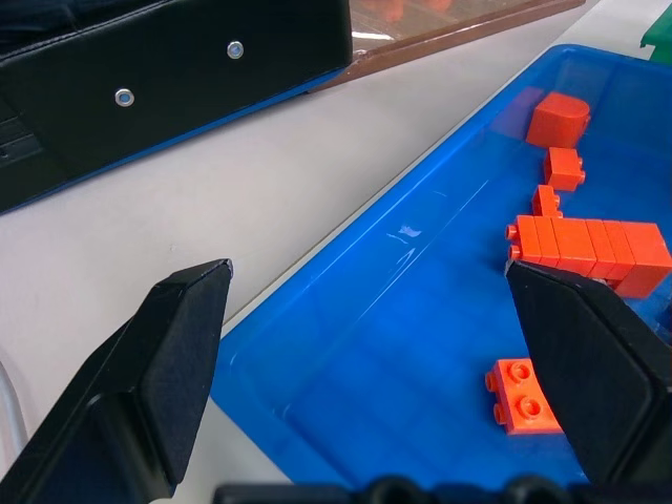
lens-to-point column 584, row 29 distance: 16.6 in
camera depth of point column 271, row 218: 10.2 in
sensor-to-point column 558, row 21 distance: 17.3 in
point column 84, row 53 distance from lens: 9.0 in
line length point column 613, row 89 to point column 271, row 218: 9.9 in
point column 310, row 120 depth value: 12.8 in
